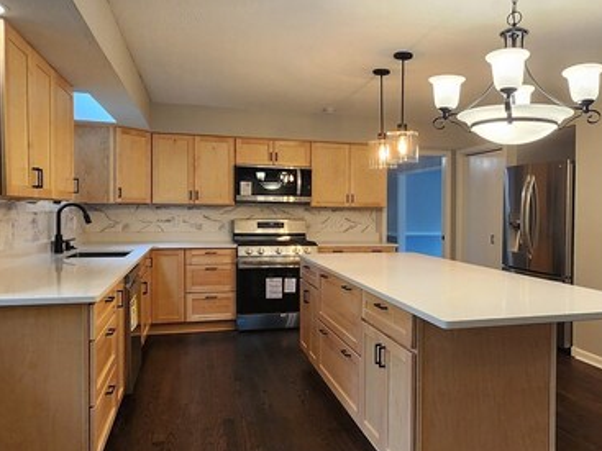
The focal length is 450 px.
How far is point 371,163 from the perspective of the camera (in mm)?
2962

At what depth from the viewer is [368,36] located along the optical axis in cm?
268

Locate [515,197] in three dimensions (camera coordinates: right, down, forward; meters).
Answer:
(2.06, -0.27, 4.22)

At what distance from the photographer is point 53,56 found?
2.33 m

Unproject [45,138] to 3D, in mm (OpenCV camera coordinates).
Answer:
(-1368, -468, 2410)

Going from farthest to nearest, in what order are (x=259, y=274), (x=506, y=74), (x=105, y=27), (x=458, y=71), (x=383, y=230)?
(x=383, y=230)
(x=259, y=274)
(x=458, y=71)
(x=105, y=27)
(x=506, y=74)

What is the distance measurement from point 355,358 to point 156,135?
10.7 feet

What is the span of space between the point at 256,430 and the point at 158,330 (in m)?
2.26

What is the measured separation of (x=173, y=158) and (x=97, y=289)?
2866 millimetres

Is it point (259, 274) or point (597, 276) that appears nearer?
point (597, 276)

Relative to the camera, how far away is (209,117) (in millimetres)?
4733

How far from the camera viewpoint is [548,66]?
10.4ft

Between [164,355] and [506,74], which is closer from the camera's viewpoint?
[506,74]

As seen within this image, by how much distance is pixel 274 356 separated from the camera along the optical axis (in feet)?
12.1

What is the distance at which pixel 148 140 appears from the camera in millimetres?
4558

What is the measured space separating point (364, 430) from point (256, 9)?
88.6 inches

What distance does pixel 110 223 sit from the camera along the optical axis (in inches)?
186

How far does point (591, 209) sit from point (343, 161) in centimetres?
247

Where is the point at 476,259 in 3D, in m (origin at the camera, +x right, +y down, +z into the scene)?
(2.11, 0.41, 5.34)

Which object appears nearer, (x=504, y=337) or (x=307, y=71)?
(x=504, y=337)

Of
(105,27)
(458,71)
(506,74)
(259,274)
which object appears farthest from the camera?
(259,274)

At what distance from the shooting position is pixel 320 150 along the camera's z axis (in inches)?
197

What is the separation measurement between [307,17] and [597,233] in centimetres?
283
